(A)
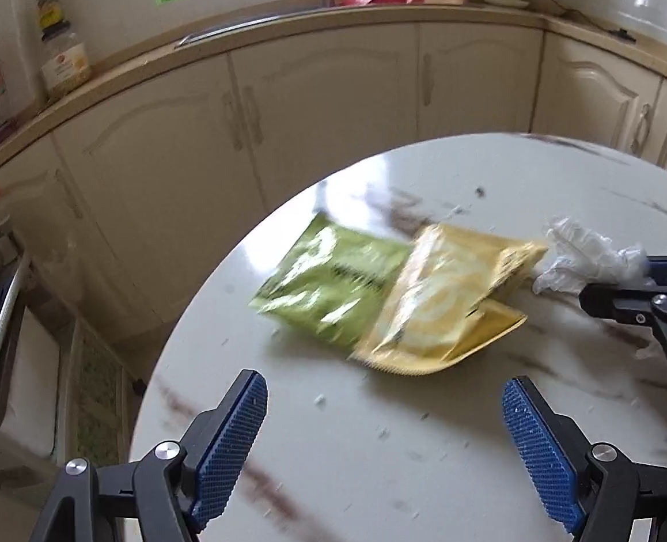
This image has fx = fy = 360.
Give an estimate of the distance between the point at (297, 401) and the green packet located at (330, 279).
80 mm.
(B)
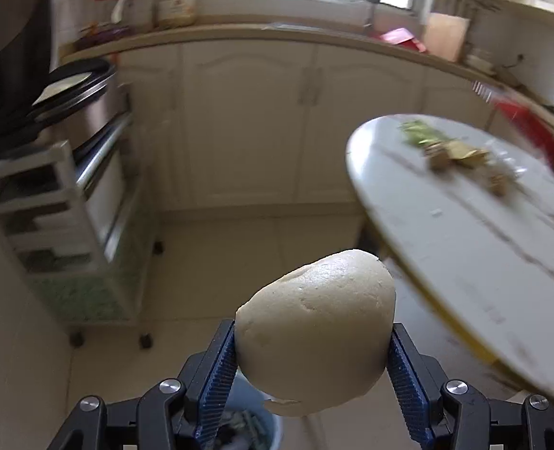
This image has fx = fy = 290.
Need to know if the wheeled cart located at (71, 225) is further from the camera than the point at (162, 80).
No.
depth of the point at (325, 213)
1332 mm.
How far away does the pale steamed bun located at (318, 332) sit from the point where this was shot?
102 mm.
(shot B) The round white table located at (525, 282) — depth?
236 mm.
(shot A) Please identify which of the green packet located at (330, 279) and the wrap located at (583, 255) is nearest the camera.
The wrap.
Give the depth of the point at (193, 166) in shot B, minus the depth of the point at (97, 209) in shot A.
349 mm.
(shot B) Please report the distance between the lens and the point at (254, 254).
1169 mm.
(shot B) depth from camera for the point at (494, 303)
214 mm.
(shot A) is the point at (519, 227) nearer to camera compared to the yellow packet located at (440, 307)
No.
